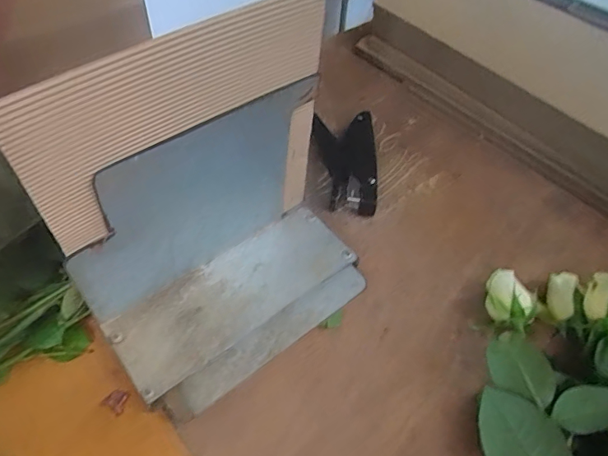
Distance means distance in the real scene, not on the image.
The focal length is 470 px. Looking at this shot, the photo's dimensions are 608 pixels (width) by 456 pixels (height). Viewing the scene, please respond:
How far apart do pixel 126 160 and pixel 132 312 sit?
159mm

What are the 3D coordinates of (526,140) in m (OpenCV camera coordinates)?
(0.265, -0.104, 0.568)

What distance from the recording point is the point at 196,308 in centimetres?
39.6

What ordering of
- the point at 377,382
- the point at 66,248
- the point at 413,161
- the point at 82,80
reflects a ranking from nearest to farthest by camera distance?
the point at 82,80, the point at 66,248, the point at 377,382, the point at 413,161

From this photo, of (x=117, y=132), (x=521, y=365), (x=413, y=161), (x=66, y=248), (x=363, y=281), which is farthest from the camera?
(x=413, y=161)

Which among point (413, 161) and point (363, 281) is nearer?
point (363, 281)

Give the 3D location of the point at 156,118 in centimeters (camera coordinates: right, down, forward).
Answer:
(-8.9, -6.6, 27.9)

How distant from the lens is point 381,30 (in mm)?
648

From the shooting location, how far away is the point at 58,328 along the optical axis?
0.36 meters

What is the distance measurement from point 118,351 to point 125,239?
0.332ft

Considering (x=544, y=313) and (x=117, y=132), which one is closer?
(x=117, y=132)

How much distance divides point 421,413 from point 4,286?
0.35m

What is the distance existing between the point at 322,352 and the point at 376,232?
0.15 m

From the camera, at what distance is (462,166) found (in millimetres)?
557

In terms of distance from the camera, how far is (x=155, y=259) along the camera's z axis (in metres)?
0.37

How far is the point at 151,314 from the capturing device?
390mm

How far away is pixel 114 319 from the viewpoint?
381mm

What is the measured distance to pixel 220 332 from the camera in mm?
382

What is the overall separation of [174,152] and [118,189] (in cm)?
4.2

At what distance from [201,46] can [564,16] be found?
60.4cm

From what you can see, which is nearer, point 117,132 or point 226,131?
point 117,132

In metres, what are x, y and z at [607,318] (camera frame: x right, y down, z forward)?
(0.248, 0.074, 0.393)

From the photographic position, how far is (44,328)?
364 mm
